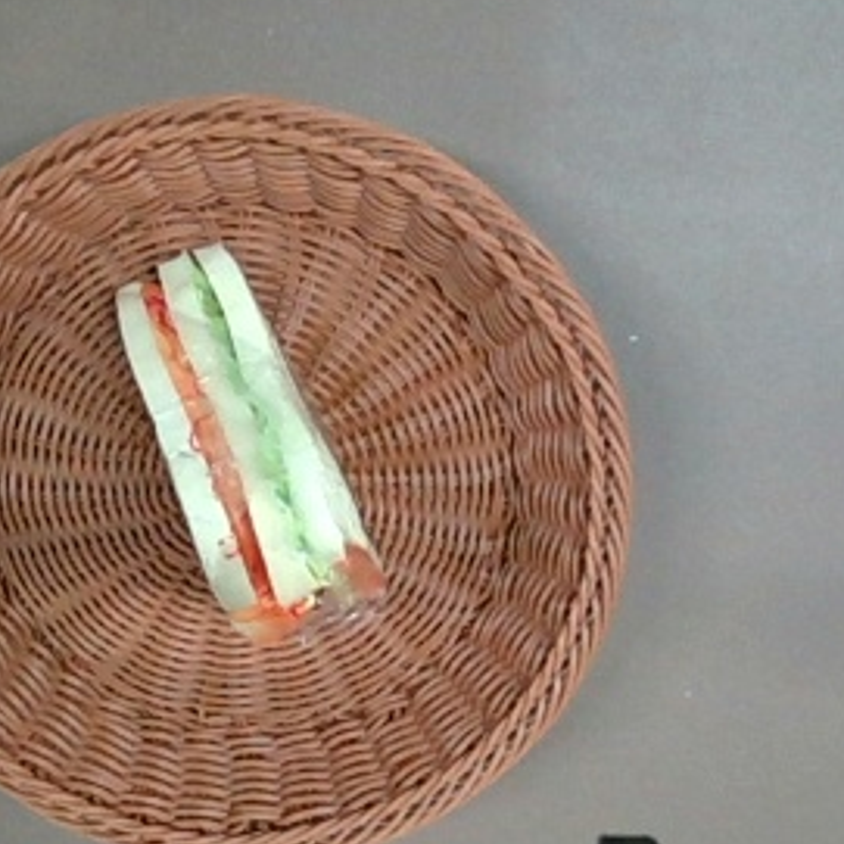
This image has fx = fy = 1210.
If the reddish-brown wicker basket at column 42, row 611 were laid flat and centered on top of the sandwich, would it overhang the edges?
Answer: yes
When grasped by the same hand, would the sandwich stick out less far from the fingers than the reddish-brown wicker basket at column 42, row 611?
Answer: yes
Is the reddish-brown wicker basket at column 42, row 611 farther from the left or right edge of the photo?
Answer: right
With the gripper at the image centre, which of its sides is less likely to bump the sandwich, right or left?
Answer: right
